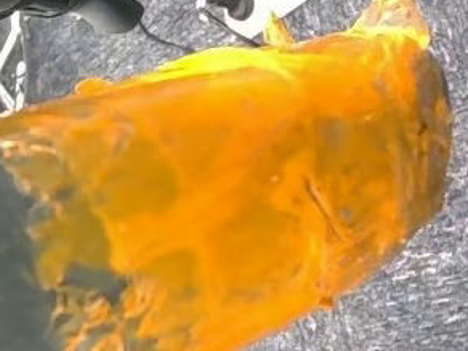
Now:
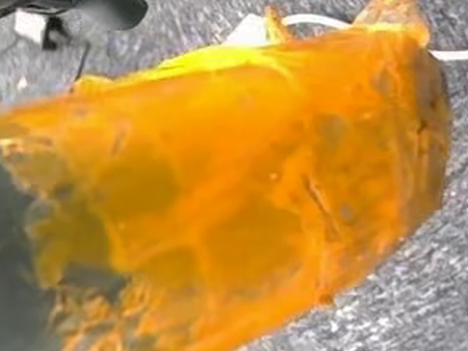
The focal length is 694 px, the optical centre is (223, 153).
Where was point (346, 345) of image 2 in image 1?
[398, 271]
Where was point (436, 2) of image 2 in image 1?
out of view
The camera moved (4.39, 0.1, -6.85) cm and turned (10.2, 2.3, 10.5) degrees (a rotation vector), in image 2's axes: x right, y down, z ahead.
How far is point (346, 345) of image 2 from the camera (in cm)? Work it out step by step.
Same point in image 1: (398, 271)
Lens distortion: small
Corrected for the turn = (398, 271) rotated by (-10.2, -2.3, -10.5) degrees = (406, 368)
Disparity in x = 406 - 346 = 60 px
Pixels from centre = 406 - 223 = 183 px
Depth = (focal length * move right - pixels from centre * move ahead) / disparity = (694 * 4.39 - 183 * (-6.85)) / 60 = (3046.66 - (-1253.55)) / 60 = 4300.21 / 60 = 71.7 cm
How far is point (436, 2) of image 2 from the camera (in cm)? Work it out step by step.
Same point in image 1: out of view, so can't triangulate
Depth: about 64.6 cm
